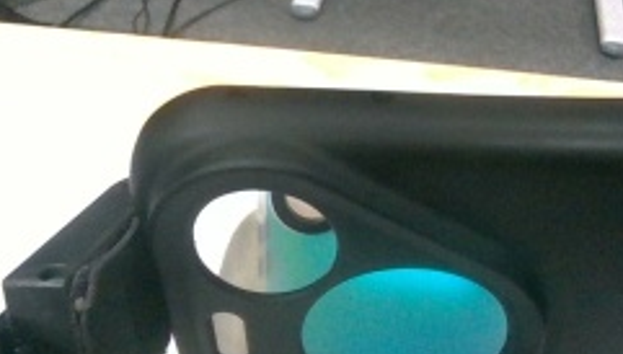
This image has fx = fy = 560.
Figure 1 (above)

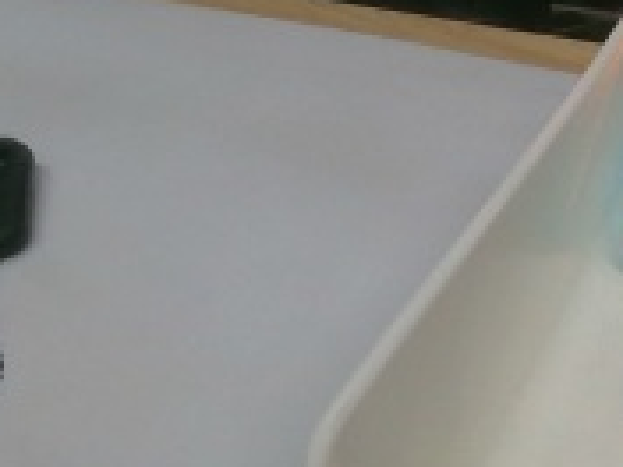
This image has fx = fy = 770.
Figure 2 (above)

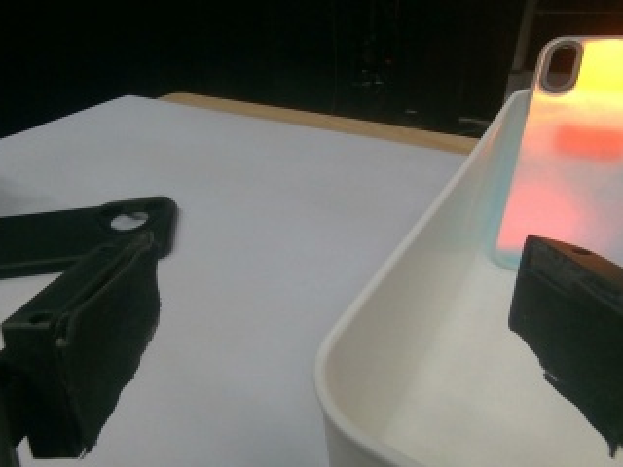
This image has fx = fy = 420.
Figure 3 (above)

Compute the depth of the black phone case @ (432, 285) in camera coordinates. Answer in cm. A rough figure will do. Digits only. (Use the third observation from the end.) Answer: 8
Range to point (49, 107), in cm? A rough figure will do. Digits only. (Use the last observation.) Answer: 110
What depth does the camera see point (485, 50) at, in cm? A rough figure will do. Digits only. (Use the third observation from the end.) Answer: 129
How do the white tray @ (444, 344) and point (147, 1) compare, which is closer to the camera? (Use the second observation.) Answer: white tray @ (444, 344)
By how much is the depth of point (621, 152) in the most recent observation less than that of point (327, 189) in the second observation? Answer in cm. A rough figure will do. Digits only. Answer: 7
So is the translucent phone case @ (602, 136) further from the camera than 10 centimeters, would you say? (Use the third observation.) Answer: Yes
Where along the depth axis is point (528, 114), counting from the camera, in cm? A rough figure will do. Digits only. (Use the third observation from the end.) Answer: 7
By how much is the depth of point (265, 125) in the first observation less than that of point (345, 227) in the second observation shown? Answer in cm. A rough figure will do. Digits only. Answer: 24
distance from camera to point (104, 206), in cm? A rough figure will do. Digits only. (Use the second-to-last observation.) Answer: 33
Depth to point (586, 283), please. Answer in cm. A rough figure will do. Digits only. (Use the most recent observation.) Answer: 7
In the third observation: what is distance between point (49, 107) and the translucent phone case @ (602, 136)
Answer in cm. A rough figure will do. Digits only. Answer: 124
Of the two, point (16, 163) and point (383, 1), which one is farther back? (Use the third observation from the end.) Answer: point (383, 1)
